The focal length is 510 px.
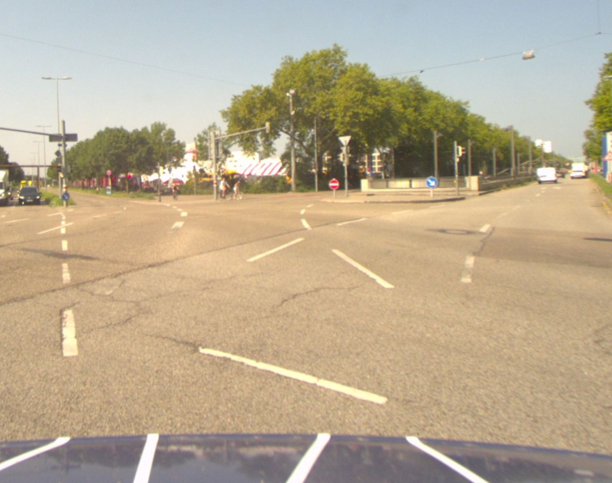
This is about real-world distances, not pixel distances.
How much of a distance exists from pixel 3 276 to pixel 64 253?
218 centimetres

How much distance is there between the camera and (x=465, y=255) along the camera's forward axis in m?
10.8

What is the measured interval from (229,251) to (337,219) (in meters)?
8.09

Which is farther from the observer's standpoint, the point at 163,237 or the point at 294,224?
the point at 294,224

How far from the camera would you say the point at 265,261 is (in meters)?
9.39

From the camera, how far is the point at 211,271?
8.33 meters

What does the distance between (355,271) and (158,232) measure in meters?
6.03

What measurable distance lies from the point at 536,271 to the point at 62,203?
113 ft

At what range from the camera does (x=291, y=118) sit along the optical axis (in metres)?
58.3

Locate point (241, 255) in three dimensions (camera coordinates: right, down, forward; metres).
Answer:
(-1.29, 0.27, 9.74)

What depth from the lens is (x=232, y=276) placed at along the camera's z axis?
8026mm

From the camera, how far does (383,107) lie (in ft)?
187

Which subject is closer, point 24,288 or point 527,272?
point 24,288

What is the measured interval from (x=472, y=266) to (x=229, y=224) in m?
7.37

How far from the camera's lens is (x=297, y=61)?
205 feet

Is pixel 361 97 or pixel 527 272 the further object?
pixel 361 97

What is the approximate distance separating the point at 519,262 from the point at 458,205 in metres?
17.8

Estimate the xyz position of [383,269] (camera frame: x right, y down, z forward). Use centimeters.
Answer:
(110, 42, 913)

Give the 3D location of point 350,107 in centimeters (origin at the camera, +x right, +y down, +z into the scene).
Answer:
(427, -1463, 5738)

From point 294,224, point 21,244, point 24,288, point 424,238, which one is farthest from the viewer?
point 294,224

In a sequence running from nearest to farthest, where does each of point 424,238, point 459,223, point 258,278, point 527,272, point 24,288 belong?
1. point 24,288
2. point 258,278
3. point 527,272
4. point 424,238
5. point 459,223

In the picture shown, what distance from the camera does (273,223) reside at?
15.5m

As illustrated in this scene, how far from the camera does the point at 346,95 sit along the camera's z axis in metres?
56.3
